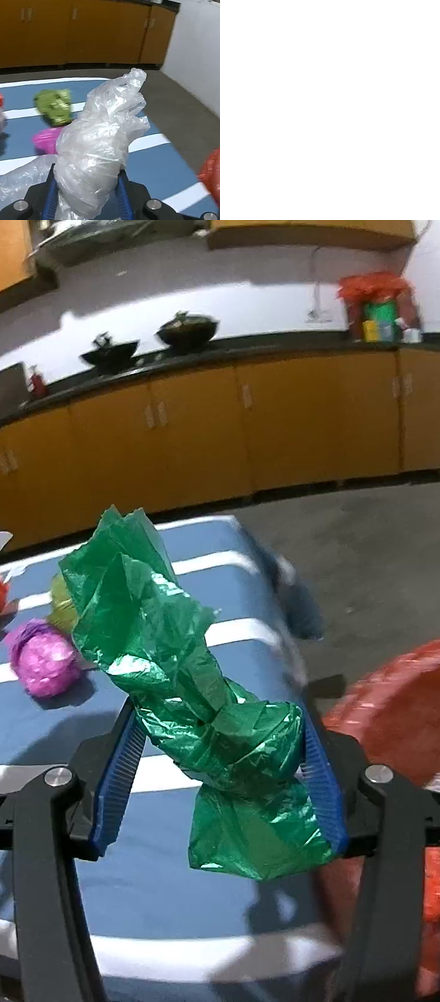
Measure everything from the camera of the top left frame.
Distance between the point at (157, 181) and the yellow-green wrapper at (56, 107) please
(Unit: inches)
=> 9.2 in
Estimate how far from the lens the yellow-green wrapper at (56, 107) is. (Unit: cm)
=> 36.7 cm
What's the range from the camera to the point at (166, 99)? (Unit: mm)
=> 1669 mm
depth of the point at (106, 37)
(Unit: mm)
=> 1740 mm
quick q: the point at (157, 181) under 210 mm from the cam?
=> no
